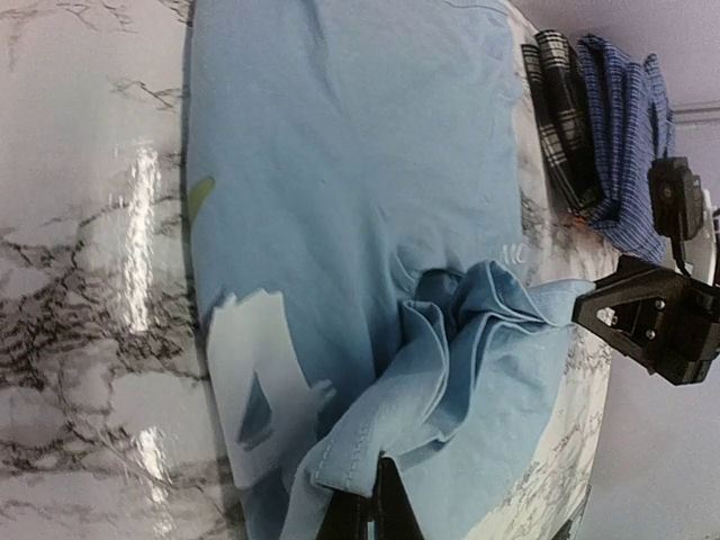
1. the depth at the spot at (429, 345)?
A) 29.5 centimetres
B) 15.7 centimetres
B
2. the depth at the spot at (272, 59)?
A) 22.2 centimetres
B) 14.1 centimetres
B
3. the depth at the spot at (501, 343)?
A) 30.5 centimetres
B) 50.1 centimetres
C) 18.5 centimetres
C
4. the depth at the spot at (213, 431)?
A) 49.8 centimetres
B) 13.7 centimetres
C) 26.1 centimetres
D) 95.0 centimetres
B
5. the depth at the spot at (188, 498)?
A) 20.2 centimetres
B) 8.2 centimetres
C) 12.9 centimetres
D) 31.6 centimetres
C
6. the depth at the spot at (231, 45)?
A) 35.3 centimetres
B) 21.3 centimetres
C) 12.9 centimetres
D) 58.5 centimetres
C
